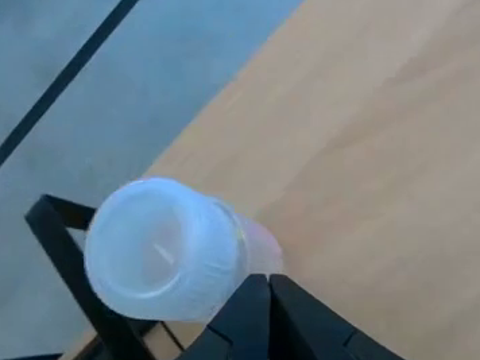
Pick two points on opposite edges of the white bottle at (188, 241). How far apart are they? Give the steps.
Actual size ~ 3.2 cm
Opposite edges: (154, 318), (208, 197)
Apparent size = sqrt((208 - 154)**2 + (318 - 197)**2) = 133 px
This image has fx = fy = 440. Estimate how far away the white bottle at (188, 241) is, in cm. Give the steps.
Depth = focal length * actual size / apparent size = 440 * 3.2 / 133 = 10.6 cm
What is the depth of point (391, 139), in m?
0.139
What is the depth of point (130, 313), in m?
0.106
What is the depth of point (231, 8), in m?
1.370
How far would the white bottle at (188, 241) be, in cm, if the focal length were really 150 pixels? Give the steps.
Depth = focal length * actual size / apparent size = 150 * 3.2 / 133 = 3.6 cm
